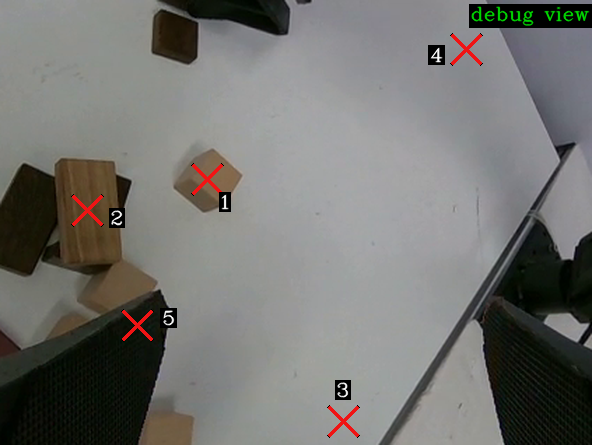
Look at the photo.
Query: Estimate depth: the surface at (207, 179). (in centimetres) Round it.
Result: 38 cm
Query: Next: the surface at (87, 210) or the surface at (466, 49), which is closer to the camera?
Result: the surface at (87, 210)
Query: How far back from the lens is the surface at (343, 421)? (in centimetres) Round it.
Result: 46 cm
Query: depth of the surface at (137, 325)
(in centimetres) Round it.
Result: 13 cm
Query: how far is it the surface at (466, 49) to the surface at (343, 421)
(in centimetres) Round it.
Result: 47 cm
